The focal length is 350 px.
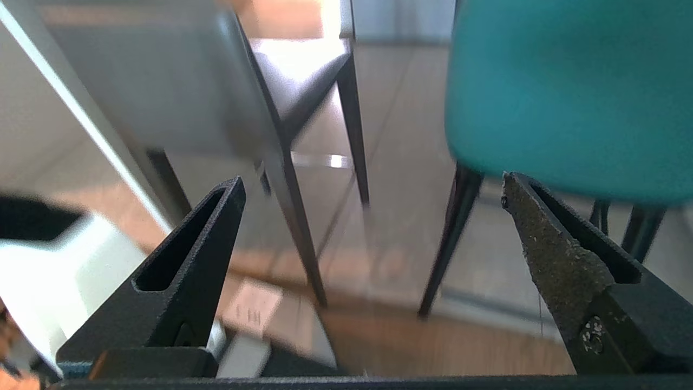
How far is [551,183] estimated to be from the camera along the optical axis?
18.02 inches

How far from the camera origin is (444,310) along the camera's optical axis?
0.921 metres

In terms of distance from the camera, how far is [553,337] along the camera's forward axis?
0.837m

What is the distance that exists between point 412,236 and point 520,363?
1.448 feet

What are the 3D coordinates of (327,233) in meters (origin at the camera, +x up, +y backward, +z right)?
(-0.122, -1.153, -0.070)

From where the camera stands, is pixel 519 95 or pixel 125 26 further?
pixel 125 26

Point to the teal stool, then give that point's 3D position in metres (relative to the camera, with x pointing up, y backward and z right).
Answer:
(569, 92), at (0.106, -0.347, 0.226)

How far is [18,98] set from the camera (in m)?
1.532

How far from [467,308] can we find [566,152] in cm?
62.0

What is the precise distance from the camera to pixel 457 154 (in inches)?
20.37

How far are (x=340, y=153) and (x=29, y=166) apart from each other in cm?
147.8

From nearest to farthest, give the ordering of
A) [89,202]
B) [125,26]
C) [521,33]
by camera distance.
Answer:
[521,33], [125,26], [89,202]

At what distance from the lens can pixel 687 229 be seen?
974mm

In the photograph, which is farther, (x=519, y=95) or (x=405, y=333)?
(x=405, y=333)

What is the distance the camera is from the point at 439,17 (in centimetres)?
189.8

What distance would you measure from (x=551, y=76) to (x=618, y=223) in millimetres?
942

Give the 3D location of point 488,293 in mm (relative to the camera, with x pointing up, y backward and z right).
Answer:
(-265, -934, 382)

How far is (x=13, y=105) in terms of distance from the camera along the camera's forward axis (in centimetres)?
152.0
